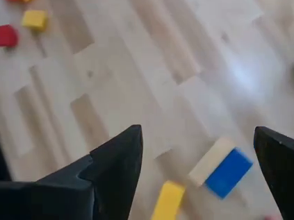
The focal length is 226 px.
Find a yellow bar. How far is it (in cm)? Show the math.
Position in the image: (169, 199)
Endpoints: (157, 199), (180, 206)
Size in pixels = √((180 - 157)² + (206 - 199)²) = 24 px
True size ≈ 3.2 cm
Distance from the camera = focal length × true size / size in pixels = 226 × 3.2 / 24 = 30.1 cm
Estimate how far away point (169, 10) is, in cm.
38.4
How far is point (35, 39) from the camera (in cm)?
41.8
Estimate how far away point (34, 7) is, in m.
0.432
